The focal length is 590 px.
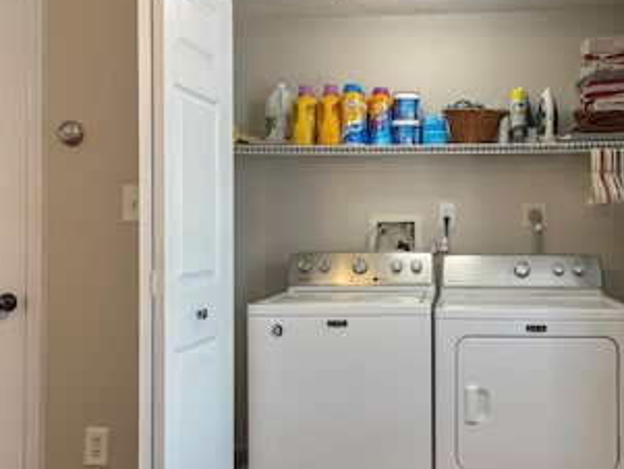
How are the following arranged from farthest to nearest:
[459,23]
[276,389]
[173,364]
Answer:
1. [459,23]
2. [276,389]
3. [173,364]

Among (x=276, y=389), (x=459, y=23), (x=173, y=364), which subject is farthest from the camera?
(x=459, y=23)

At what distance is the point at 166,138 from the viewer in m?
1.71

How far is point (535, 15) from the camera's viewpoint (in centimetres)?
242

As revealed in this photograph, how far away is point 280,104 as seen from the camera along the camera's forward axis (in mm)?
2511

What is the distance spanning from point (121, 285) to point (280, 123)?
2.88 ft

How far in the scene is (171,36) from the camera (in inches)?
67.9

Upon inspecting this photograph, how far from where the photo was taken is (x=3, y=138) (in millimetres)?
2214

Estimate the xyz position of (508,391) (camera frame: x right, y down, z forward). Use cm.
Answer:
(66, 53, 192)

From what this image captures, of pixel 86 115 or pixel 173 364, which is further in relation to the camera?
pixel 86 115

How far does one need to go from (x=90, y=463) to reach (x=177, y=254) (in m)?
0.86

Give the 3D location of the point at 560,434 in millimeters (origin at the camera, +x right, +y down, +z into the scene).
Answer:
(829, 670, 1866)

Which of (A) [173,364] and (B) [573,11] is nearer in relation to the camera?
(A) [173,364]

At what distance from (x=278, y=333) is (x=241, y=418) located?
0.76m

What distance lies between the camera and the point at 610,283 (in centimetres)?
233

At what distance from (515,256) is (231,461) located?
4.30ft

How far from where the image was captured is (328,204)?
2.66 m

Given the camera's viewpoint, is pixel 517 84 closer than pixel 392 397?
No

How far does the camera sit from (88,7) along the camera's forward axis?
2.15 m

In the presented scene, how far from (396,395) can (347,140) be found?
0.99 metres

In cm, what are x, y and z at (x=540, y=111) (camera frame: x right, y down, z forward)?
(91, -49, 225)

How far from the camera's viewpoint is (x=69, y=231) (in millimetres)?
2164

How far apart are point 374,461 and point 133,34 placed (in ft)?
5.40
